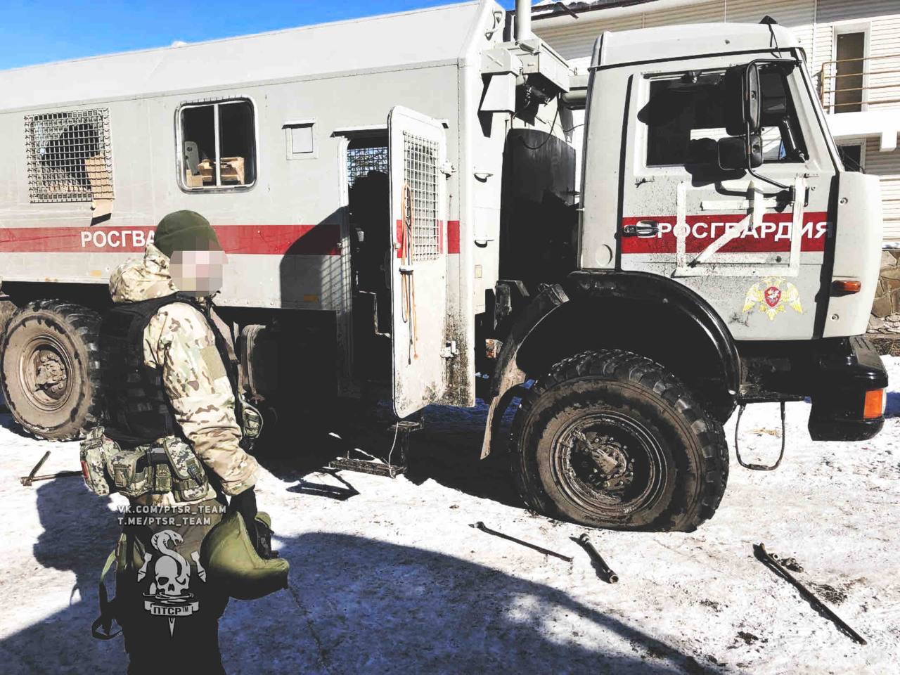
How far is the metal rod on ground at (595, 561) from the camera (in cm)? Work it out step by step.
Opposite edges: (578, 536), (614, 583)
Actual size ~ 33.8 cm
Apparent size = sqrt((614 - 578)**2 + (583 - 536)**2) = 59 px
Focal length ~ 730 px
Depth = focal length * actual size / apparent size = 730 * 33.8 / 59 = 418.2 cm
